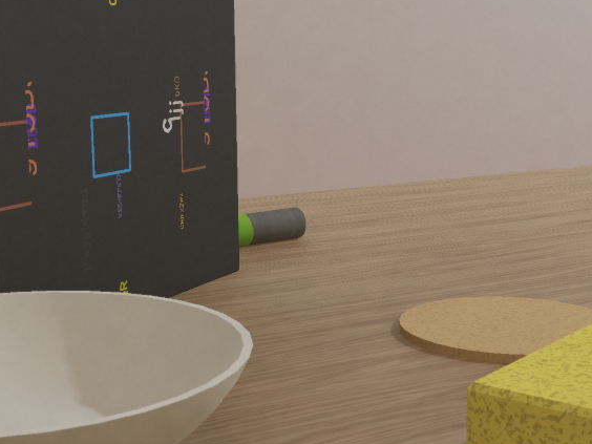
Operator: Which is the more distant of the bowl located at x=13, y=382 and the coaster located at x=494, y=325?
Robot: the coaster
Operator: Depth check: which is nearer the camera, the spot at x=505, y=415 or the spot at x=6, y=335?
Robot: the spot at x=505, y=415
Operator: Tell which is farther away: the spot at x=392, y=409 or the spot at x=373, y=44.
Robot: the spot at x=373, y=44
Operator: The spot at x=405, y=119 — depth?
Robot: 296.2 cm
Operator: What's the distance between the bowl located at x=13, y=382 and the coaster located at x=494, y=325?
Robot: 21.5 cm
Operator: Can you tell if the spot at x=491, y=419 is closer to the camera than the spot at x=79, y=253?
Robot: yes
